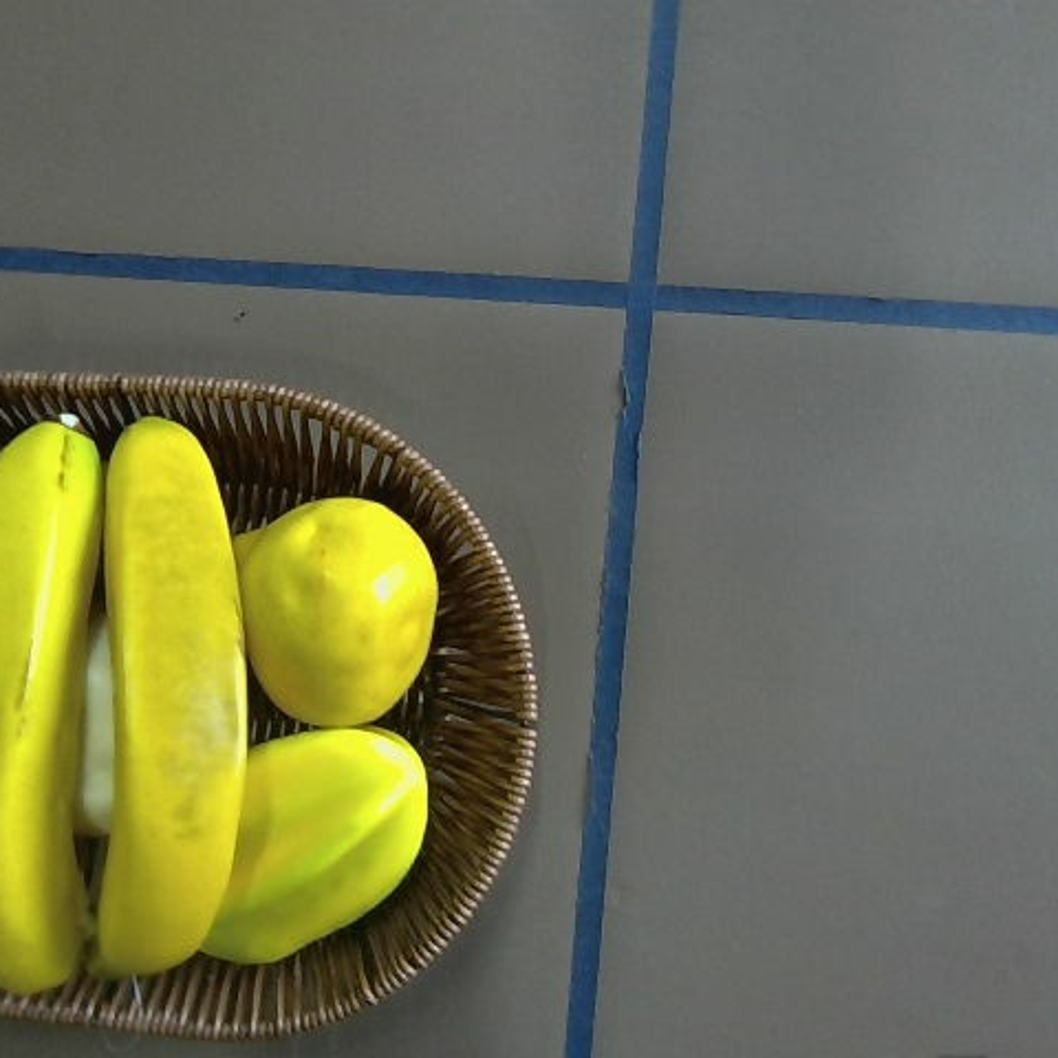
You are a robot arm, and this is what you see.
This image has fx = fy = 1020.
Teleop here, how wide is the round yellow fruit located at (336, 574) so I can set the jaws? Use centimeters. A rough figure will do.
6 cm
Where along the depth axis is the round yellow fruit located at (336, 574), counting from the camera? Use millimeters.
321 mm
